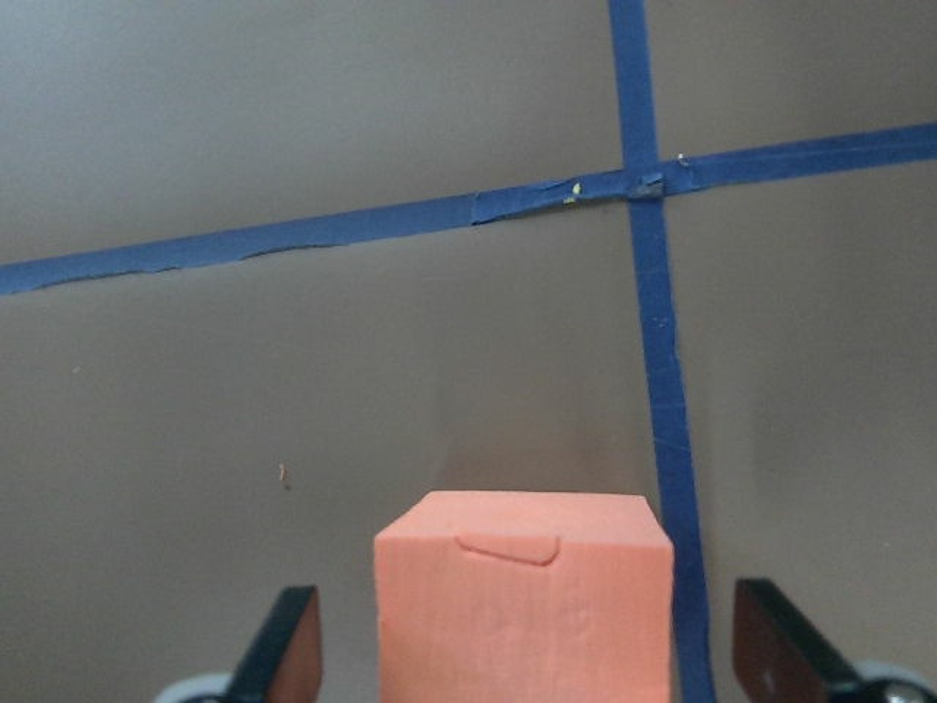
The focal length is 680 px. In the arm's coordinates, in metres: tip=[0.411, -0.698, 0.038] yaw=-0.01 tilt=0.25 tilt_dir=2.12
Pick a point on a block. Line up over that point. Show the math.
Block: pixel (524, 609)
Going straight down, the gripper lands at: (522, 598)
Gap right in the picture: about 0.003 m
Gap up in the picture: about 0.005 m
Picture right, in the arm's axes = (cos(yaw), sin(yaw)) = (cos(-0.01), sin(-0.01)) = (1.000, -0.010)
Picture up, in the arm's axes = (-sin(yaw), cos(yaw)) = (0.010, 1.000)
Move = gap right * picture right + gap up * picture up = 0.003 * (1.000, -0.010) + 0.005 * (0.010, 1.000) = (0.003, 0.005) m
Target = tip + move = (0.411, -0.698) + (0.003, 0.005) = (0.414, -0.693) m
Length of the move = sqrt(0.003^2 + 0.005^2) = 0.006 m
Lined up before moving (within 0.02 m)? 0.006 < 0.02, so yes
